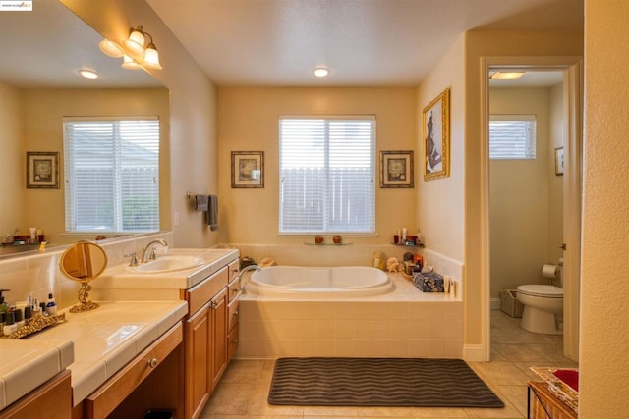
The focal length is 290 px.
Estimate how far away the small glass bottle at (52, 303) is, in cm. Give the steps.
Edge pixels: (50, 293), (51, 314)
True span ≈ 8.4 cm
Span in the image = sqrt((51 - 50)^2 + (314 - 293)^2) = 21 px
Depth = focal length * true span / span in the image = 290 * 8.4 / 21 = 116.0 cm
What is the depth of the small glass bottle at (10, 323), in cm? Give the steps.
Edge pixels: (8, 310), (10, 336)
True span ≈ 8.7 cm
Span in the image = sqrt((10 - 8)^2 + (336 - 310)^2) = 26 px
Depth = focal length * true span / span in the image = 290 * 8.7 / 26 = 97.0 cm
